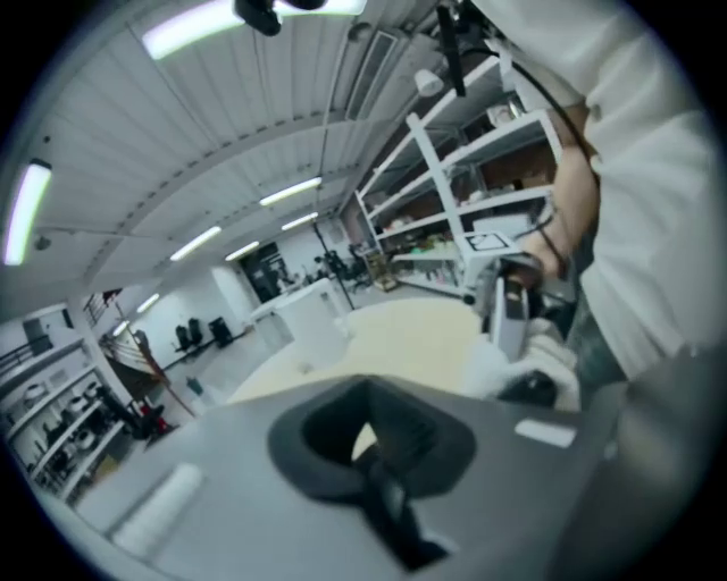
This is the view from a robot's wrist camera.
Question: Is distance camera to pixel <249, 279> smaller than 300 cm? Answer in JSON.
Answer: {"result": false}

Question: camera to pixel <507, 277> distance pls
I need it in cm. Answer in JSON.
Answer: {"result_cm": 15.9}

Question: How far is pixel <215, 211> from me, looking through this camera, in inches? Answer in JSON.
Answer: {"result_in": 100.3}

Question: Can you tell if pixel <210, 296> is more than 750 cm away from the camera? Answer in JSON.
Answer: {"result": false}

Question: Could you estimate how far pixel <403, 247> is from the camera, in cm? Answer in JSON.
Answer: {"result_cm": 260.5}

